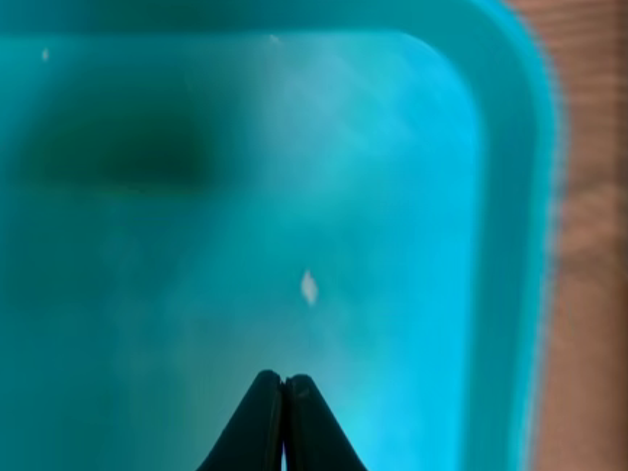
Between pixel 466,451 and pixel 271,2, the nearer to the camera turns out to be pixel 271,2.
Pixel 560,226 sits 164 mm from the camera.
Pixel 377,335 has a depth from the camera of 156 mm.
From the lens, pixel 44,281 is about 131 mm away.
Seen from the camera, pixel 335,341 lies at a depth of 154 mm.
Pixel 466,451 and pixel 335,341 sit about 67 mm from each other.
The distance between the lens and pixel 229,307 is 144 mm.
